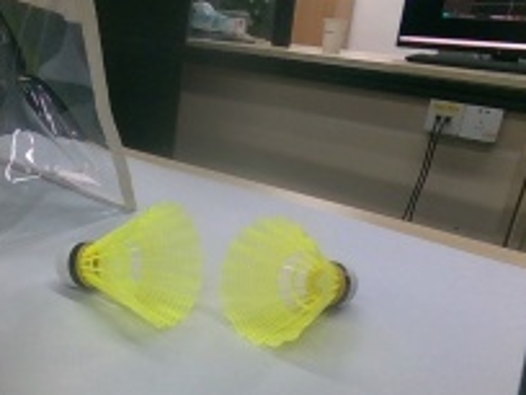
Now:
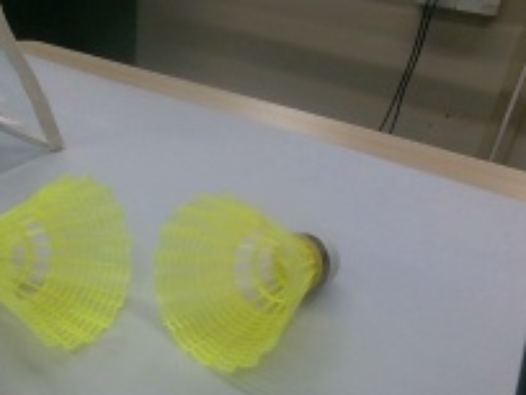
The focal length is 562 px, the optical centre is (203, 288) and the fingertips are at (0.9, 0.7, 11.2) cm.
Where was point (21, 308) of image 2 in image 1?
[125, 295]
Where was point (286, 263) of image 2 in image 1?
[318, 283]
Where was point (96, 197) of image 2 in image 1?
[182, 223]
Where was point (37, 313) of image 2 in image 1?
[133, 304]
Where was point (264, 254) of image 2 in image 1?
[301, 275]
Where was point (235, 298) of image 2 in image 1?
[278, 305]
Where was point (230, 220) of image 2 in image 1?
[279, 241]
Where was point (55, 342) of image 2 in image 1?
[148, 322]
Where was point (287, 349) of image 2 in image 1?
[319, 339]
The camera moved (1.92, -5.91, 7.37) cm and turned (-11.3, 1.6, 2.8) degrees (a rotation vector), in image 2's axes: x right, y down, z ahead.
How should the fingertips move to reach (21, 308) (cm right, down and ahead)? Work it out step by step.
Same point in image 1: (125, 295)
Lens distortion: small
With the camera's turn undone = (125, 295) rotated by (11.3, -1.6, -2.8) degrees = (105, 187)
Shift in y = 187 - 308 = -121 px
Pixels from centre = 187 - 288 = -101 px
Depth = (focal length * move down - pixels from centre * move ahead) / shift = (562 * (-5.91) - (-101) * 7.37) / (-121) = (-3321.42 - (-744.37)) / (-121) = -2577.05 / (-121) = 21.3 cm
Right of the camera = (x - centre x) * depth / focal length = (21 - 203) * 21.3 / 562 = -6.9 cm
Down from the camera = (y - centre y) * depth / focal length = (308 - 288) * 21.3 / 562 = 0.8 cm
Offset = (right, down, depth) - fingertips = (-6.9, 0.8, 21.3) - (0.9, 0.7, 11.2) = (-7.8, 0.1, 10.1) cm
Would closing now pinch that exact spot? no
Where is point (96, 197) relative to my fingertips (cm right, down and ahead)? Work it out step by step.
Same point in image 1: (182, 223)
Lens distortion: small
With the camera's turn undone = (182, 223) rotated by (11.3, -1.6, -2.8) degrees = (159, 108)
Shift in y = 108 - 197 = -89 px
Pixels from centre = 108 - 288 = -180 px
Depth = (focal length * move down - pixels from centre * move ahead) / shift = (562 * (-5.91) - (-180) * 7.37) / (-89) = (-3321.42 - (-1326.6)) / (-89) = -1994.82 / (-89) = 22.4 cm
Right of the camera = (x - centre x) * depth / focal length = (96 - 203) * 22.4 / 562 = -4.3 cm
Down from the camera = (y - centre y) * depth / focal length = (197 - 288) * 22.4 / 562 = -3.6 cm
Offset = (right, down, depth) - fingertips = (-4.3, -3.6, 22.4) - (0.9, 0.7, 11.2) = (-5.2, -4.3, 11.2) cm
Would closing now pinch that exact spot? no
